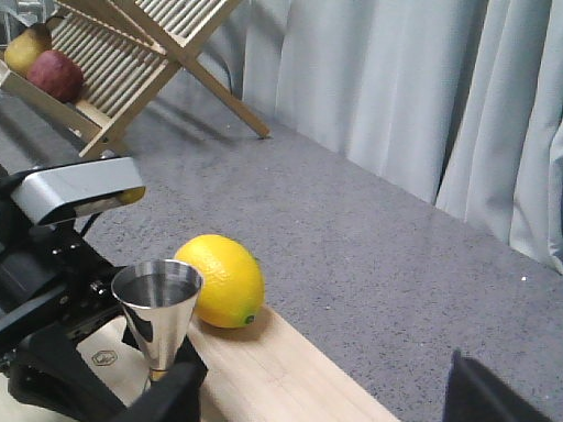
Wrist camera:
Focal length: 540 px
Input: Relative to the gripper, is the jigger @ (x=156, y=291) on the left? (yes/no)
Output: Yes
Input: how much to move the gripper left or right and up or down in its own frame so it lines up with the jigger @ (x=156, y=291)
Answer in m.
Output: Left: 0.096 metres and down: 0.058 metres
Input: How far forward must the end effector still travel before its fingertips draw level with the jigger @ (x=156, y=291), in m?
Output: 0.182 metres
